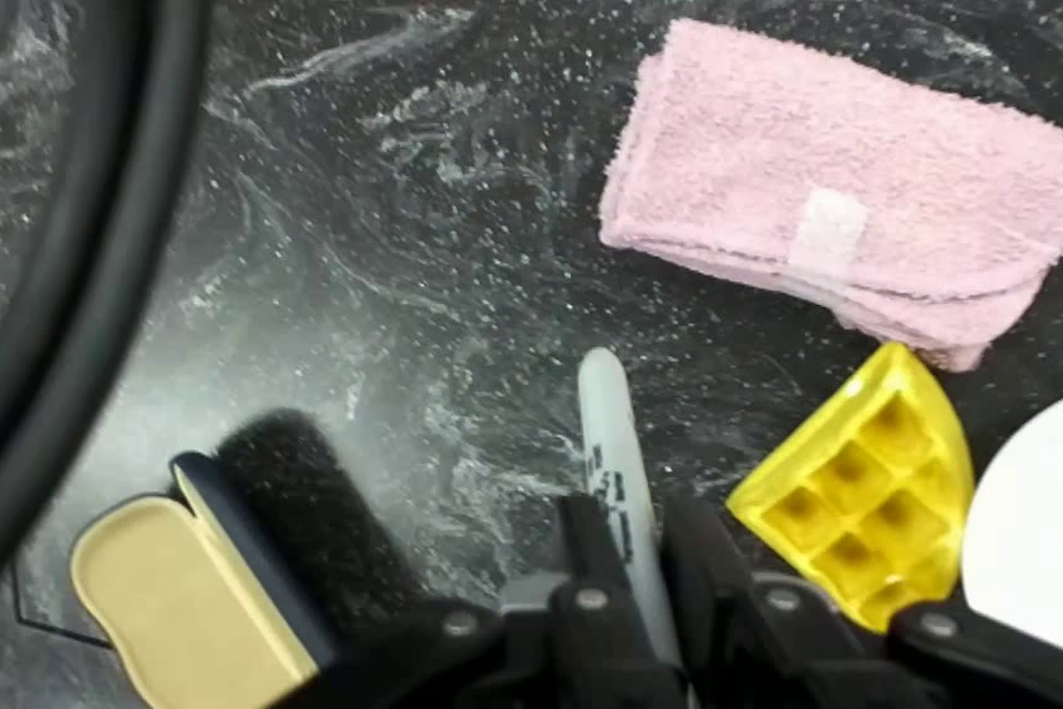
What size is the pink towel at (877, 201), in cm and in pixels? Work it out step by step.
Real span ~ 14.1 cm
Edges: (631, 111), (1052, 265)
Span in pixels = sqrt((1052 - 631)**2 + (265 - 111)**2) = 448 px
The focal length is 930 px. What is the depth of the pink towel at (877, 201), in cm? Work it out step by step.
Distance = focal length * real span / span in pixels = 930 * 14.1 / 448 = 29.3 cm
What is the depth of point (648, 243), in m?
0.33
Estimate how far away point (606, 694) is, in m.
0.10
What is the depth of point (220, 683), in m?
0.45
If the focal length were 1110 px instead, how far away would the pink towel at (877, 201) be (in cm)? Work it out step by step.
Distance = focal length * real span / span in pixels = 1110 * 14.1 / 448 = 34.9 cm
